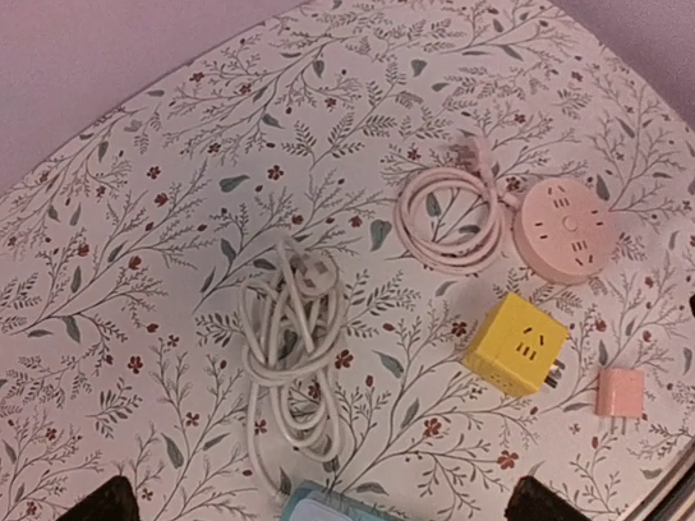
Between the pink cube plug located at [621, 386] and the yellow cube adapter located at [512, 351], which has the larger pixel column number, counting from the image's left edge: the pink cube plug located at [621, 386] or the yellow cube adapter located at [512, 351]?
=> The pink cube plug
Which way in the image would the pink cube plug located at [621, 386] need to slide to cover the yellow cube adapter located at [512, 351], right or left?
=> Left
